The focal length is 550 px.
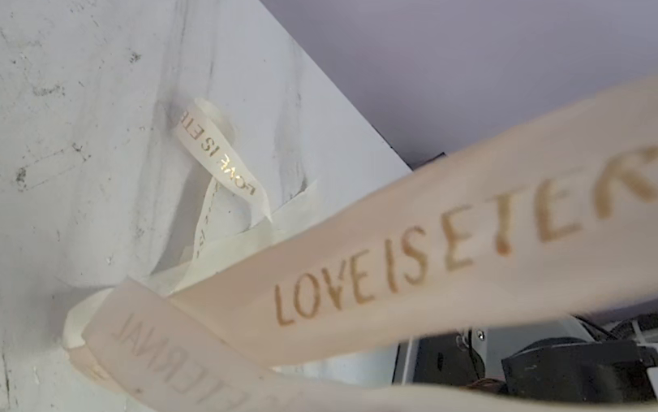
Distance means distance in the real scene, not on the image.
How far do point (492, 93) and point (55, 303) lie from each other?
0.500 meters

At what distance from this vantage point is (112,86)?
1.162ft

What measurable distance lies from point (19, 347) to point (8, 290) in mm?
27

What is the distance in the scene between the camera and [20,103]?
29.5 centimetres

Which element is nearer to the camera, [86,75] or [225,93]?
[86,75]

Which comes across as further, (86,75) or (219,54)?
(219,54)

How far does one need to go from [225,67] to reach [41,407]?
0.293 m

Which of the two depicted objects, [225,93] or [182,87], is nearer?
[182,87]

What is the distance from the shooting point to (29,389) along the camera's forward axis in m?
0.250

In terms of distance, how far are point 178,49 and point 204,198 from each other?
12.5 cm

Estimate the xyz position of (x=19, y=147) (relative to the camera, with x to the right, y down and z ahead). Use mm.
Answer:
(-179, -30, 285)

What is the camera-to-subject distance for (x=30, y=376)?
0.825ft

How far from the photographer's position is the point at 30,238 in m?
0.273

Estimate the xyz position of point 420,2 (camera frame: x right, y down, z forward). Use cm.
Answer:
(8.9, -19.7, 58.5)

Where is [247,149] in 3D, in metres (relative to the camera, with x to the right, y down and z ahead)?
(-0.067, -0.043, 0.436)

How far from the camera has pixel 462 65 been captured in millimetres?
618

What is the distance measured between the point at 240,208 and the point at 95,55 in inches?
5.82

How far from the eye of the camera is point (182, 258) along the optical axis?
1.142 ft

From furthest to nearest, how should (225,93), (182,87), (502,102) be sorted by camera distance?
(502,102), (225,93), (182,87)

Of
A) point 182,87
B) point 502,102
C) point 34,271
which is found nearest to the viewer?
point 34,271

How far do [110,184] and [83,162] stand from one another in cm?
2.2

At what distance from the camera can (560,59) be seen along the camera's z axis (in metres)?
0.595

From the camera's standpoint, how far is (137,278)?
31.7 centimetres
